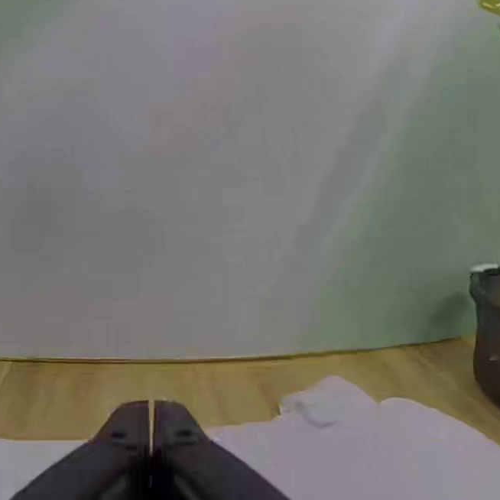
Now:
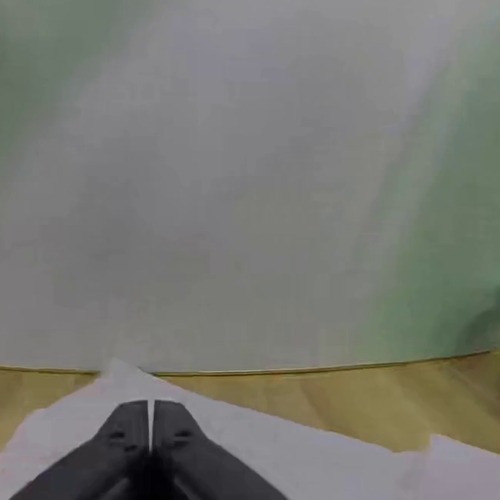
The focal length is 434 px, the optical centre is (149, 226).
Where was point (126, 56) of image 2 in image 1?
[61, 22]
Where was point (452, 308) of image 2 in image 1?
[415, 292]
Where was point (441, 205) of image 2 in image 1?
[404, 183]
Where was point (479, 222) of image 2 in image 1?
[446, 202]
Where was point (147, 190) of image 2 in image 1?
[81, 165]
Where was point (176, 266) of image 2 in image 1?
[113, 247]
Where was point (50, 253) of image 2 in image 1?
out of view
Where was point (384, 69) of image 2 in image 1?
[344, 36]
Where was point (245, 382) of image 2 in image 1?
[189, 371]
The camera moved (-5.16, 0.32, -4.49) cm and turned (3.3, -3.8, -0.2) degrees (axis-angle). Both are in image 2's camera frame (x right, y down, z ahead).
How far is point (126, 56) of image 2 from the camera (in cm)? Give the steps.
In image 1: (61, 22)
Lens distortion: too large to triangulate
Estimated depth ~ 64.9 cm
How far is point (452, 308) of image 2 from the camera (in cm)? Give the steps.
In image 1: (415, 292)
Lens distortion: too large to triangulate
Estimated depth ~ 66.2 cm
